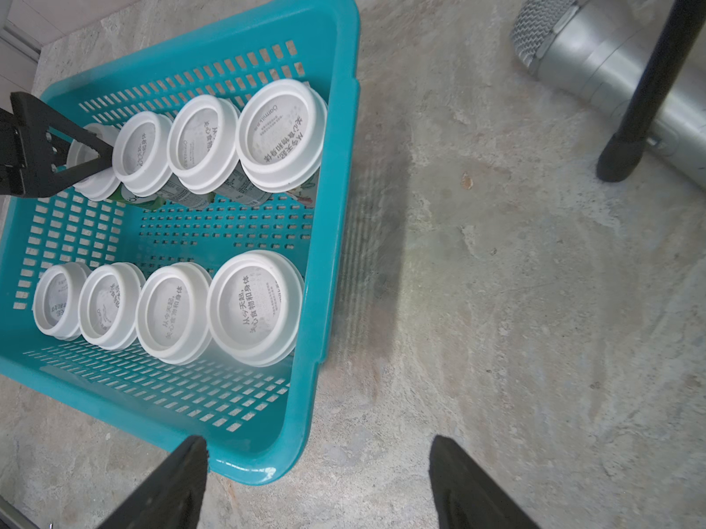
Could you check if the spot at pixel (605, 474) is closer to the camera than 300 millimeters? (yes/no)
Yes.
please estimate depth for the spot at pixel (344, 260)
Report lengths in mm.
260 millimeters.
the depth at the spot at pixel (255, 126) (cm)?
22.2 centimeters.
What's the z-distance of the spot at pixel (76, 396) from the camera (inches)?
7.4 inches.
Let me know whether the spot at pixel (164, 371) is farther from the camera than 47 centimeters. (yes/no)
No.
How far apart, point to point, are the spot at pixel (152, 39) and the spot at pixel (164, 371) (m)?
0.455 meters.
